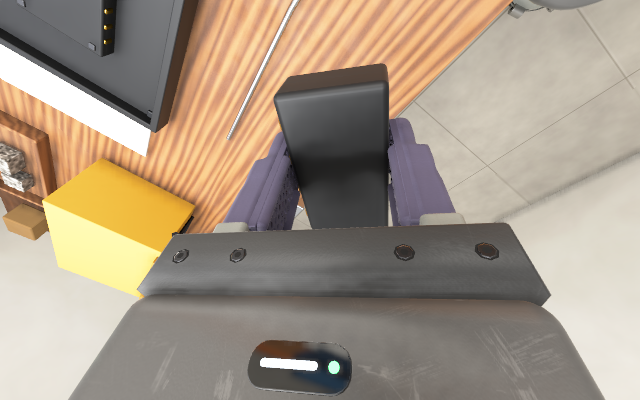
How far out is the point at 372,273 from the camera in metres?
0.06

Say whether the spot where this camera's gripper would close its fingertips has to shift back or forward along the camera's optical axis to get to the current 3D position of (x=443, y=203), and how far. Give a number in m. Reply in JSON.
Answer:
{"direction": "back", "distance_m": 0.067}

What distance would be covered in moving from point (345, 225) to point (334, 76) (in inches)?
3.35

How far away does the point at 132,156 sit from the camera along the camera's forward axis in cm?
50.6

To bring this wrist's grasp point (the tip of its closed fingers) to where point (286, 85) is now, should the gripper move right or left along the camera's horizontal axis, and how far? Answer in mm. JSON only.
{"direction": "left", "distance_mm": 28}

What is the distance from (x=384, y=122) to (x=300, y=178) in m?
0.05

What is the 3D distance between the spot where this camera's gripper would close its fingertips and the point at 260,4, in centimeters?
26.5

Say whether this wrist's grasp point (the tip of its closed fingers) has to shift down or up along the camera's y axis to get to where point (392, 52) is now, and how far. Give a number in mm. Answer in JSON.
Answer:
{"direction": "up", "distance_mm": 151}

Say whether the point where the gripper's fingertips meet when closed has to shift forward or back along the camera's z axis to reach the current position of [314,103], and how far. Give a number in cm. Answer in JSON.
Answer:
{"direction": "back", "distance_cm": 4.1}

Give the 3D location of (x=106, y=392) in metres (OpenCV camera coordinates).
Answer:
(-0.040, 0.036, 0.048)

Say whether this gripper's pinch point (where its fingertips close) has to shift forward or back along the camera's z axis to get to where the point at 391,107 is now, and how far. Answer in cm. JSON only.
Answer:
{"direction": "forward", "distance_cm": 21.0}

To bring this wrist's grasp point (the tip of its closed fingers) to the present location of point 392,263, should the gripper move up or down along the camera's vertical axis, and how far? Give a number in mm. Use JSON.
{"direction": "down", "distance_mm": 46}

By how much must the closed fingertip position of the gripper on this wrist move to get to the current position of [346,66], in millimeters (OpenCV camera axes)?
(22, -144, 182)

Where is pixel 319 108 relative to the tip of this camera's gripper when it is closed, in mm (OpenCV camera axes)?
(-13, -8, -40)

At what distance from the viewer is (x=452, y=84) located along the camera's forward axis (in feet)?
3.26

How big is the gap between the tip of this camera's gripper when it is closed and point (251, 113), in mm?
297

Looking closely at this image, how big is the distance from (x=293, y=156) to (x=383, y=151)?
4.4cm

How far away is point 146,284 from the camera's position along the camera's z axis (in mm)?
67

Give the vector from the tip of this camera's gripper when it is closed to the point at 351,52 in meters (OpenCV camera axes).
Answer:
(0.027, -0.155, 0.171)

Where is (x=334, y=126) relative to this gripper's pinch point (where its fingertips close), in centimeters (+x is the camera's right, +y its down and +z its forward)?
(-0.7, -0.1, -3.6)
